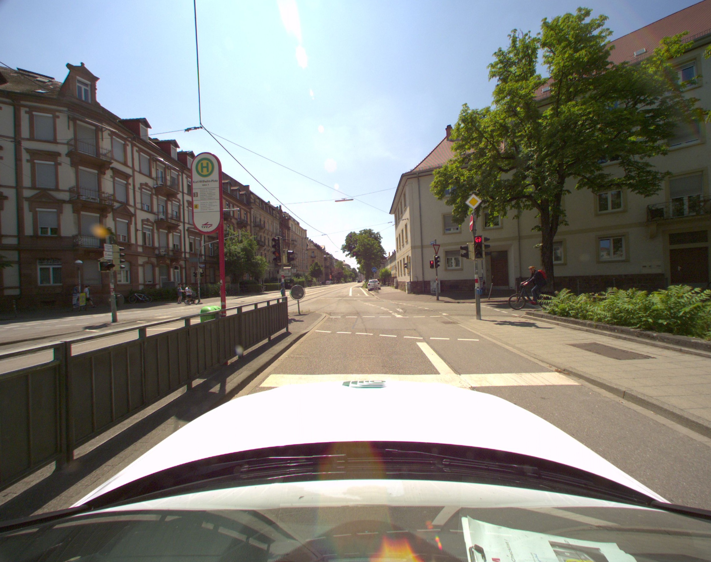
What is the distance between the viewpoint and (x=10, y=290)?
19.5m

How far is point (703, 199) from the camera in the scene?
13759mm

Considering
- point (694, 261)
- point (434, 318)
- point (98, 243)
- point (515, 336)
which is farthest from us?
point (98, 243)

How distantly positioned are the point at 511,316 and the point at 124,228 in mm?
31575

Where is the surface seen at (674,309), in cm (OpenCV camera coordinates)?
(631, 60, 535)

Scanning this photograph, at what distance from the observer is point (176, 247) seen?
104 feet

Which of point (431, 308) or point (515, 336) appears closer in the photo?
point (515, 336)

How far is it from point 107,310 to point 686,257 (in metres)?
37.1

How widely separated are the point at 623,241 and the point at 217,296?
36.5m

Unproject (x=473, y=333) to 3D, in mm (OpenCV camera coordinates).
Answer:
(3111, 1487, 7363)

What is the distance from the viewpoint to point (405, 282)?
27144mm

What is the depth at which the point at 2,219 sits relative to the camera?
19.3m

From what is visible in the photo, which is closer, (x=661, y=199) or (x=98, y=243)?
(x=661, y=199)

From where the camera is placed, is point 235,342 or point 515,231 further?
point 515,231

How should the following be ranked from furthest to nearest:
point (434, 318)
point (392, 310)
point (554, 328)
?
point (392, 310)
point (434, 318)
point (554, 328)

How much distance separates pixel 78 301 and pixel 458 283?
27.9 metres

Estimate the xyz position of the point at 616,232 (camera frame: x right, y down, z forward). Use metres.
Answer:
(16.03, -2.93, 16.66)

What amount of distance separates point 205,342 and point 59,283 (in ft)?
89.8

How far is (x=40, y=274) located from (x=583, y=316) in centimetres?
3331

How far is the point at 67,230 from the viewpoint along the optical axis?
20.7 m

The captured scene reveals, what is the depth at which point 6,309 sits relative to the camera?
63.1 feet

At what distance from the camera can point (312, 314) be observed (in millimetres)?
11605

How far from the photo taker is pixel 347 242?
61169 mm
